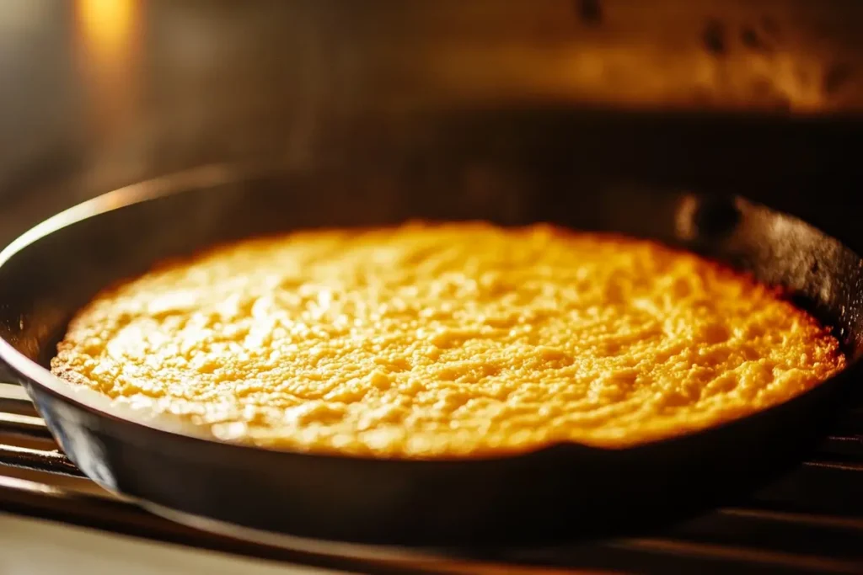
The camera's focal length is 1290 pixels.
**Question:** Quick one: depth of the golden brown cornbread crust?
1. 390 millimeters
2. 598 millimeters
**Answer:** 1. 390 millimeters

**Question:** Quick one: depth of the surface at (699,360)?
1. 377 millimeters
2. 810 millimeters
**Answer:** 1. 377 millimeters

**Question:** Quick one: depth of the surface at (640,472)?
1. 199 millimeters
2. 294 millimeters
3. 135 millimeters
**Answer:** 2. 294 millimeters

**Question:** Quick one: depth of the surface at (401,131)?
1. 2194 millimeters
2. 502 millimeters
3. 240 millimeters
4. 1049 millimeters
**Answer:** 2. 502 millimeters

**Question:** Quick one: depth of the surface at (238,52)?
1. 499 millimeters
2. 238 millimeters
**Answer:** 1. 499 millimeters

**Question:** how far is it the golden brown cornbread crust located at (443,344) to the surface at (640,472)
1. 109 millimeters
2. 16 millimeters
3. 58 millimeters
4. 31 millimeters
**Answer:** 1. 109 millimeters

